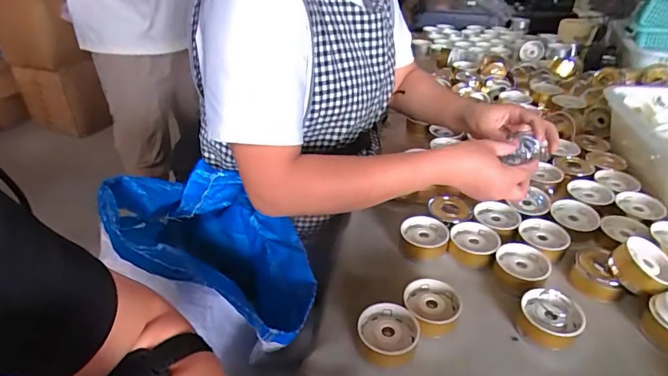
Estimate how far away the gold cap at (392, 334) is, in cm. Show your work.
Opposite edges: (387, 302), (387, 366)
Actual size ≈ 7.2 cm
Size in pixels = 366 - 302 = 64 px
Focal length ≈ 430 px
Depth = focal length × actual size / size in pixels = 430 × 7.2 / 64 = 48.4 cm
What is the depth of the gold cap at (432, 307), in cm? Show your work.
Opposite edges: (403, 304), (461, 304)
Actual size ≈ 7.1 cm
Size in pixels = 461 - 403 = 58 px
Depth = focal length × actual size / size in pixels = 430 × 7.1 / 58 = 52.6 cm
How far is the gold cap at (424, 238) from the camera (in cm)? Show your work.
Opposite edges: (399, 237), (449, 237)
Actual size ≈ 7.2 cm
Size in pixels = 449 - 399 = 50 px
Depth = focal length × actual size / size in pixels = 430 × 7.2 / 50 = 61.9 cm
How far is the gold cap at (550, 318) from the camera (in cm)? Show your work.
Opposite edges: (515, 318), (586, 318)
Actual size ≈ 8.4 cm
Size in pixels = 586 - 515 = 71 px
Depth = focal length × actual size / size in pixels = 430 × 8.4 / 71 = 50.9 cm
